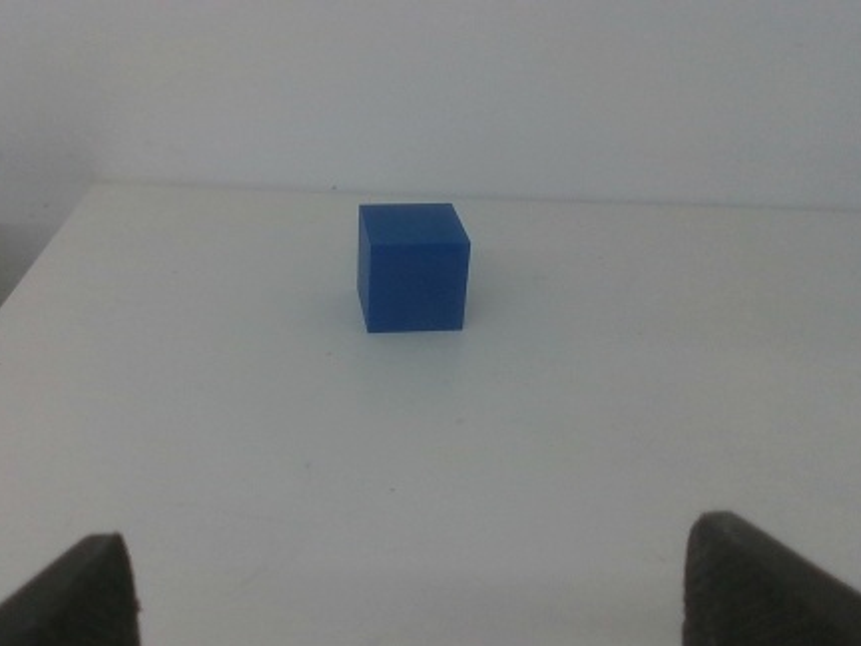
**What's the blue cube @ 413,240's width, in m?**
0.054 metres

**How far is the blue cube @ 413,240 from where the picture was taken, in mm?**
444 millimetres

